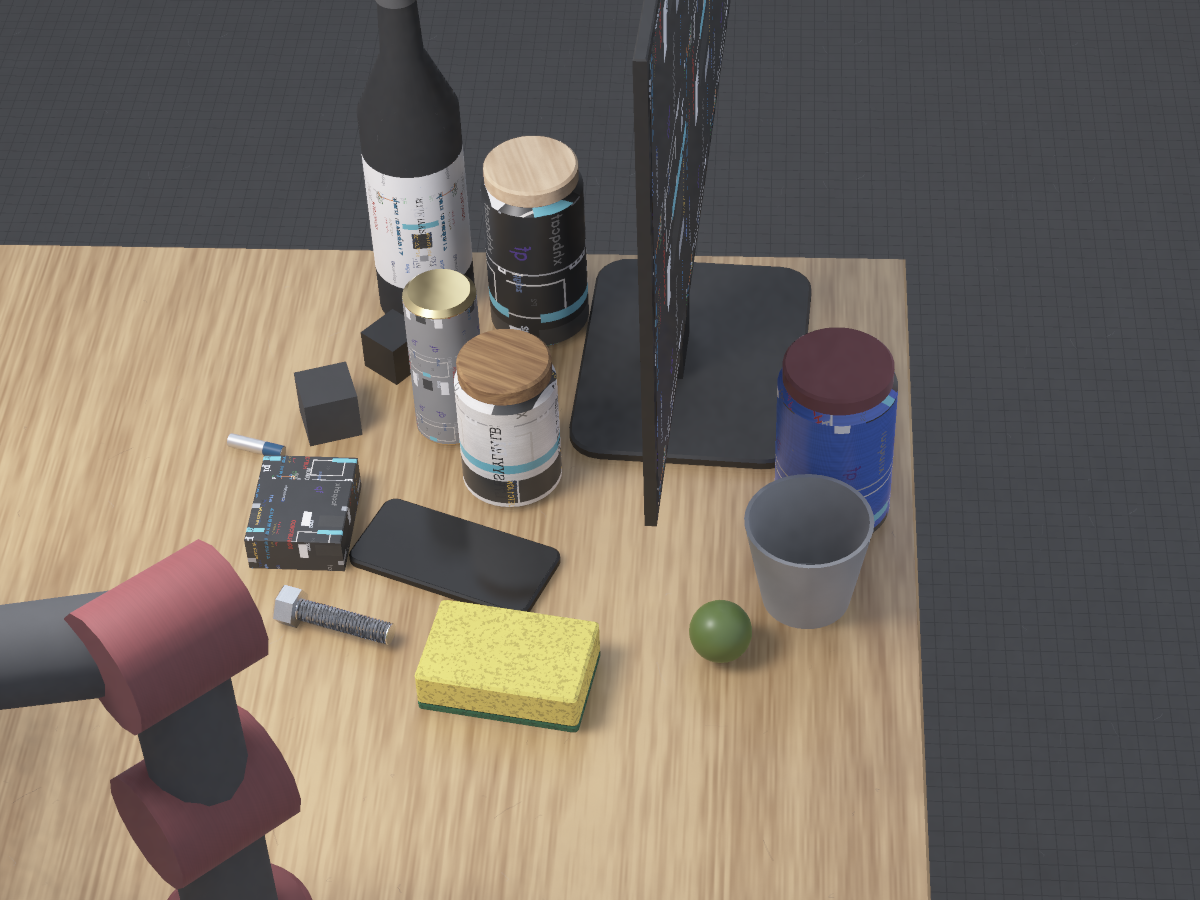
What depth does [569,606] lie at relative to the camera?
1.742 meters

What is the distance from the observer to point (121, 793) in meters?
1.417

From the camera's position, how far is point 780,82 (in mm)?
3301

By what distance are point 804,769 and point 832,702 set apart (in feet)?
0.197

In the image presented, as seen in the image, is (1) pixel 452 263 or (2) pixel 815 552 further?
(1) pixel 452 263

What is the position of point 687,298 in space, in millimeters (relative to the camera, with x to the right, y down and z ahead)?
(61, -106, 1747)

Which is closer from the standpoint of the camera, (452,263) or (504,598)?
(504,598)

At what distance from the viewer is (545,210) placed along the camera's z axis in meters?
1.836

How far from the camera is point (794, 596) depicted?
5.542 feet

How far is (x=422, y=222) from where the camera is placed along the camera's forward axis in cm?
187.6

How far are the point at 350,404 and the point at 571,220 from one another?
0.699 feet

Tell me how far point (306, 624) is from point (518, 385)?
222 millimetres

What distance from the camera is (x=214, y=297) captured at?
1.986 meters

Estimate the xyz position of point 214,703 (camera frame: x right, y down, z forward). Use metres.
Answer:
(-0.208, 0.137, 1.350)

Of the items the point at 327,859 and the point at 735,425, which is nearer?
the point at 327,859

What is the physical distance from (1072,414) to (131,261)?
1.235 meters

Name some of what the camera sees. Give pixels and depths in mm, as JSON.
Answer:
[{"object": "jar", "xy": [508, 418], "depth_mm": 1741}, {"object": "box", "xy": [303, 513], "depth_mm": 1771}]

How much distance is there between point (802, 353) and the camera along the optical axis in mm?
1709
